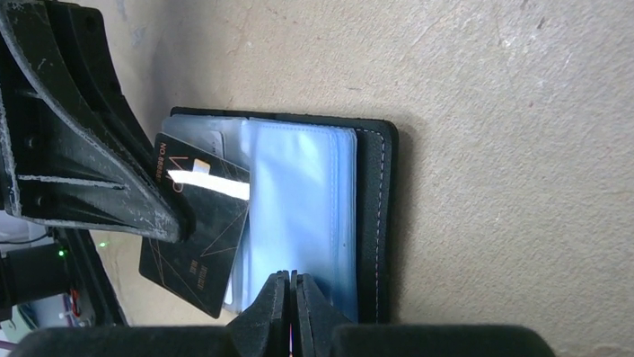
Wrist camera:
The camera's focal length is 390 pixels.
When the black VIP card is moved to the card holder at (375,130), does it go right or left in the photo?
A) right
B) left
A
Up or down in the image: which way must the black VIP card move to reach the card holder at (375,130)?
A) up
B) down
A
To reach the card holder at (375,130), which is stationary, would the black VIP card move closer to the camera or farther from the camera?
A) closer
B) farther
A
